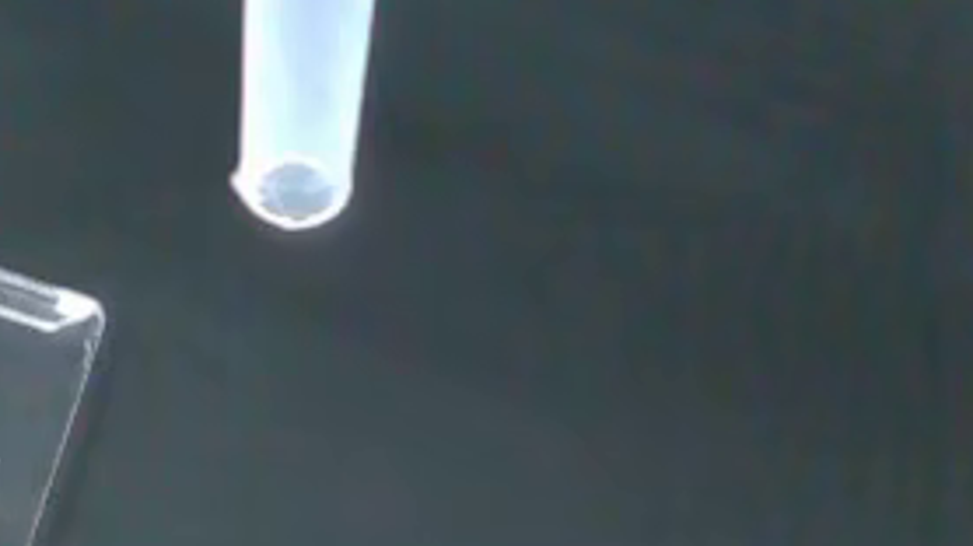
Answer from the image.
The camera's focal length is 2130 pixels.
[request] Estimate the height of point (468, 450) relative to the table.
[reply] 0.0cm
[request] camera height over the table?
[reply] 37.3cm
